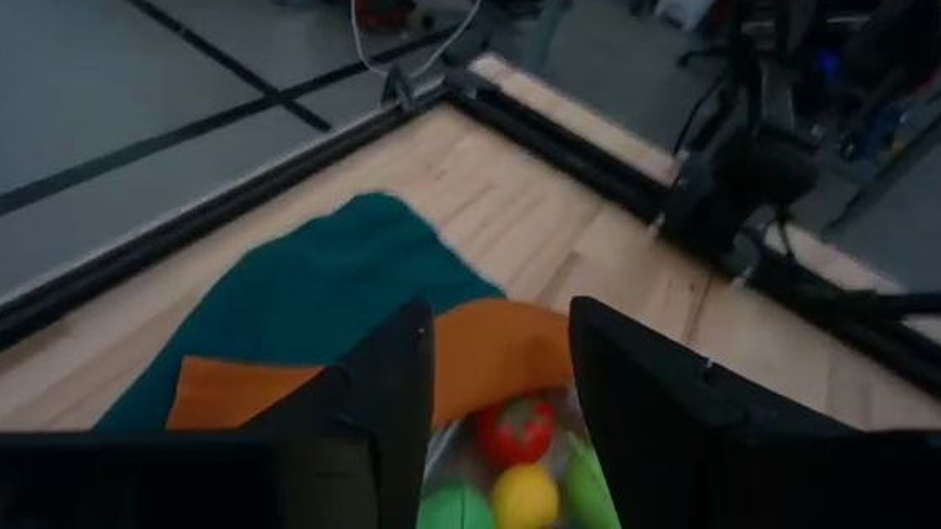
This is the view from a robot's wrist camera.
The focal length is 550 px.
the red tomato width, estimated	0.05 m
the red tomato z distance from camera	0.36 m
